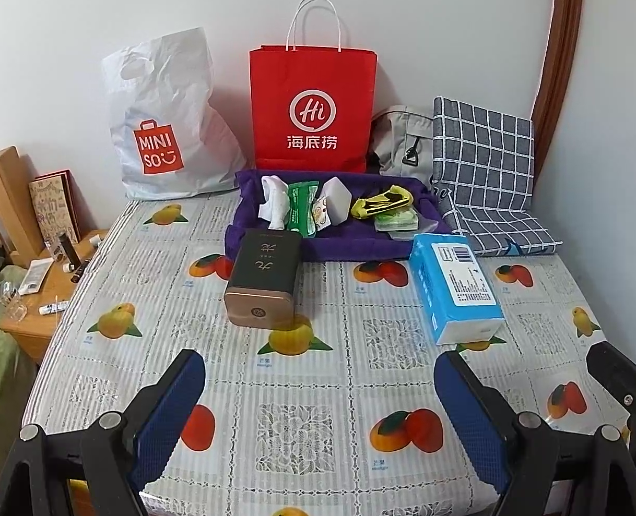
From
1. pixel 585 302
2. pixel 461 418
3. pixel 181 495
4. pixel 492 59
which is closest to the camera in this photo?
pixel 461 418

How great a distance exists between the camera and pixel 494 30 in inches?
20.88

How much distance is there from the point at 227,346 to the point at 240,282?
8.1 cm

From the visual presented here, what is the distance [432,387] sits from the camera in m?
0.341

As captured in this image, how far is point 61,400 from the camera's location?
276 mm

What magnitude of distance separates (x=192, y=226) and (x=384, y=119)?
440 millimetres

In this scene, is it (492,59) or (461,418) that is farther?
(492,59)

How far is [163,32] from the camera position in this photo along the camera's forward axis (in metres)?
0.502

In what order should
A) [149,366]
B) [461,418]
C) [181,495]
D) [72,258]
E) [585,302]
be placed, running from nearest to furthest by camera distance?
[461,418]
[181,495]
[149,366]
[585,302]
[72,258]

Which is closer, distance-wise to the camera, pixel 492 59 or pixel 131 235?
pixel 131 235

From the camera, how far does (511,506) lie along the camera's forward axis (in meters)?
0.041

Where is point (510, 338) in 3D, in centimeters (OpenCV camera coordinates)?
(27.7, 11.4, 39.1)

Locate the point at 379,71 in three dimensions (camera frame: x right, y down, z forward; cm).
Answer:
(13.4, -41.3, 61.6)

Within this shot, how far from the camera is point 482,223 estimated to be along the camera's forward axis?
0.561 m

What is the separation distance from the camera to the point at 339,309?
42.5 cm

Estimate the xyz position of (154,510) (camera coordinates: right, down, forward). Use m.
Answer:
(-0.166, 0.252, 0.217)

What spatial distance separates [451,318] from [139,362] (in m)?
0.382

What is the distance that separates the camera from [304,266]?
47.8cm

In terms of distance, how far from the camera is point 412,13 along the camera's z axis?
1.708 ft

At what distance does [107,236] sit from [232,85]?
1.332 ft

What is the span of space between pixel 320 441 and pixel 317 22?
0.718 meters

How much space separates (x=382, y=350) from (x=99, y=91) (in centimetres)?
81.1
